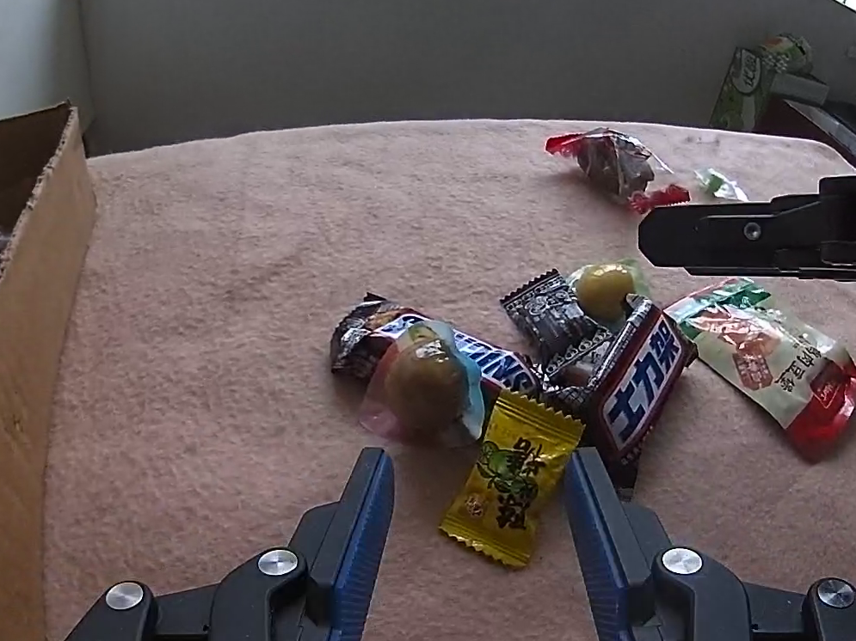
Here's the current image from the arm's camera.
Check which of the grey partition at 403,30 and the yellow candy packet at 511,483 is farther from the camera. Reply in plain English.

Ranking the grey partition at 403,30 and the yellow candy packet at 511,483 by depth, the farther comes out as the grey partition.

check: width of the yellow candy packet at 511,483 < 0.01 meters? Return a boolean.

false

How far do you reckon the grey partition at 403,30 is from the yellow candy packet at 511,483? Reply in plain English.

The segment joining the grey partition at 403,30 and the yellow candy packet at 511,483 has a length of 719 millimeters.

